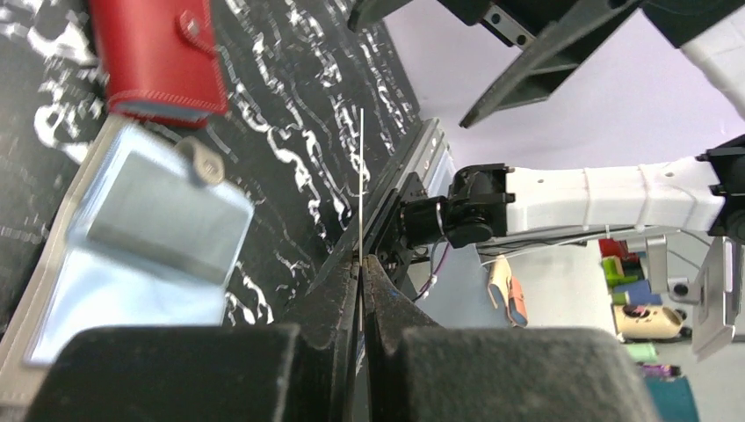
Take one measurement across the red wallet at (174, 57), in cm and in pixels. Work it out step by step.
True span ≈ 7.0 cm
Opposite edges: (106, 70), (215, 50)
Span in pixels = sqrt((215 - 106)^2 + (70 - 50)^2) = 111 px
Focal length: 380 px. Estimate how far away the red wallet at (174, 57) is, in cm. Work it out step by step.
Distance = focal length * true span / span in pixels = 380 * 7.0 / 111 = 24.0 cm
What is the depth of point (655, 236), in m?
0.686
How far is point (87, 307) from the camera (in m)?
0.179
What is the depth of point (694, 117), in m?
0.574
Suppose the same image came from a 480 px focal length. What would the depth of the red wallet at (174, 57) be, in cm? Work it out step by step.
Distance = focal length * true span / span in pixels = 480 * 7.0 / 111 = 30.3 cm
